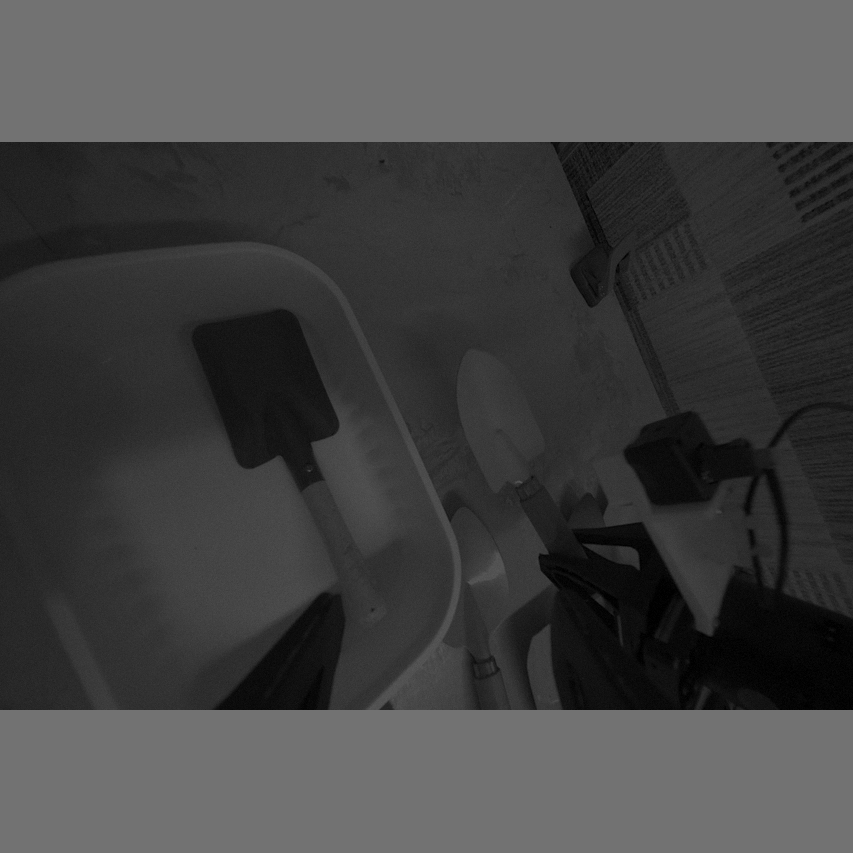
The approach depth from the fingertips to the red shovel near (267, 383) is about 14 centimeters.
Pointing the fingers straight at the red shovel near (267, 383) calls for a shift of 12 centimeters left and 1 centimeter up.
